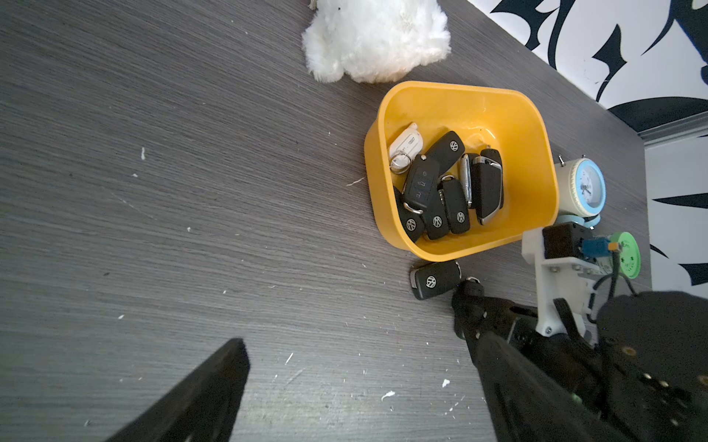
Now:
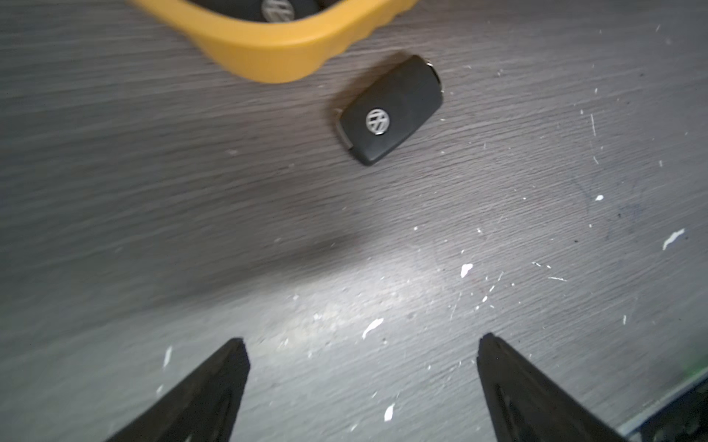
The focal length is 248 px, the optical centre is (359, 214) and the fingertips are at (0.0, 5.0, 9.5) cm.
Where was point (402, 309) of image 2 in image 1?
[406, 392]
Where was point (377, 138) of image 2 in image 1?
[428, 289]
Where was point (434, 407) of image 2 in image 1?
out of view
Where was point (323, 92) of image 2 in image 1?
[409, 256]
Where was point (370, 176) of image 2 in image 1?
[415, 304]
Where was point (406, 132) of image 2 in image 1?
[440, 291]
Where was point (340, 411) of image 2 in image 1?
out of view
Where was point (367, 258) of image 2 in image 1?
[399, 349]
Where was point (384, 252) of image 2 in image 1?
[408, 349]
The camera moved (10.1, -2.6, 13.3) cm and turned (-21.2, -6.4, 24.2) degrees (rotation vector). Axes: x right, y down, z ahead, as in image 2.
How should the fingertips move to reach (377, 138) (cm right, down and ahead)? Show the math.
Same point in image 1: (428, 289)
Lens distortion: small
Corrected for the turn = (428, 289) rotated by (21.2, 6.4, -24.2) degrees = (463, 157)
Disparity in x = 463 - 377 = 86 px
Pixels from centre = 463 - 359 = 104 px
Depth = (focal length · move right - pixels from centre · move ahead) / disparity = (248 · 10.1 - 104 · 13.3) / 86 = (2504.8 - 1383.2) / 86 = 1121.6 / 86 = 13.0 cm
Right of the camera ≈ 0.9 cm
Down from the camera ≈ -3.7 cm
Offset = (right, down, depth) - fingertips = (0.9, -3.7, 13.0) - (0.0, 5.0, 9.5) = (0.9, -8.7, 3.5) cm
Between the fingers? no
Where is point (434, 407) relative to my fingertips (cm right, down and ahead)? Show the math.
Same point in image 1: out of view, so can't triangulate
Depth ≈ 17.8 cm
Right of the camera ≈ 5.4 cm
Down from the camera ≈ 13.0 cm
Offset = (right, down, depth) - fingertips = (5.4, 13.0, 17.8) - (0.0, 5.0, 9.5) = (5.4, 8.0, 8.3) cm
Between the fingers? no
